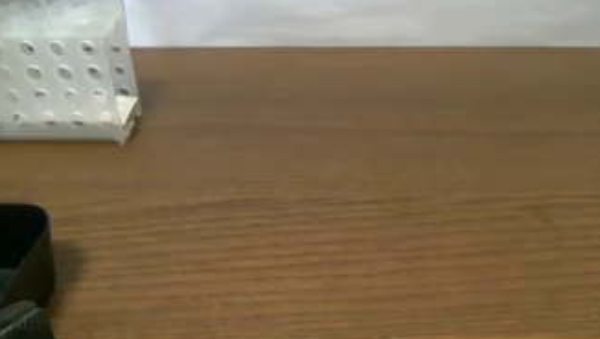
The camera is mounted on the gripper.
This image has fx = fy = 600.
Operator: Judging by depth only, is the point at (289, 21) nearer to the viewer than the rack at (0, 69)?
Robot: No.
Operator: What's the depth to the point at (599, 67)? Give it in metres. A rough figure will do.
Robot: 0.57 metres.
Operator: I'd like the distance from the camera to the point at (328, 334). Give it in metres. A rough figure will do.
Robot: 0.32 metres.
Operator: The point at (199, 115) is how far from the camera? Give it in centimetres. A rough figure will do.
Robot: 52 centimetres.
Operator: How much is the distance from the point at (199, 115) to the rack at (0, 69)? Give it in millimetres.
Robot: 150 millimetres.
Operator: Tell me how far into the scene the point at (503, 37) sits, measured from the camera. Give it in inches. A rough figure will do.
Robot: 24 inches.
